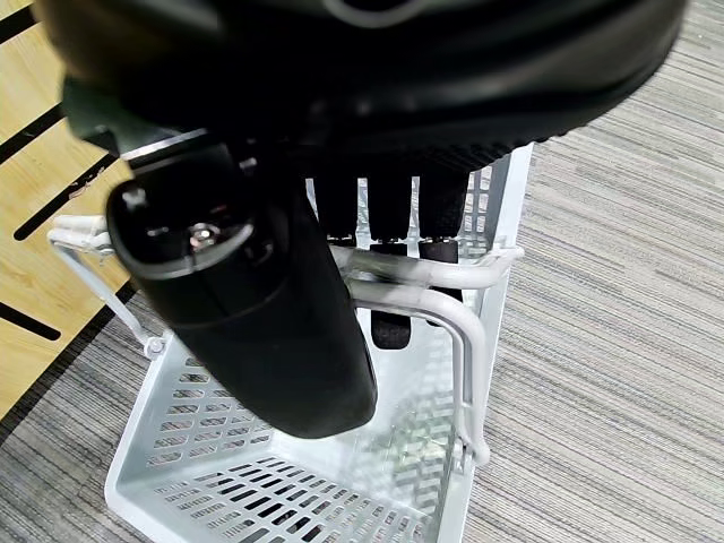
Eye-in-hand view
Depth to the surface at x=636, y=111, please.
Maybe 43.6 inches.
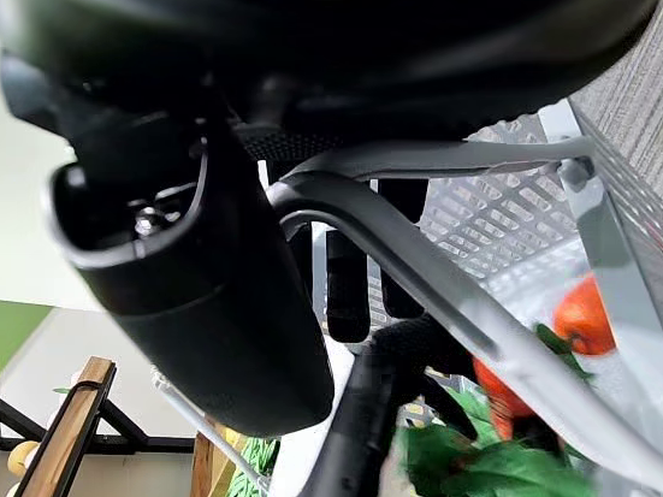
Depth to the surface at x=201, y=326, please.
Maybe 2.3 inches.
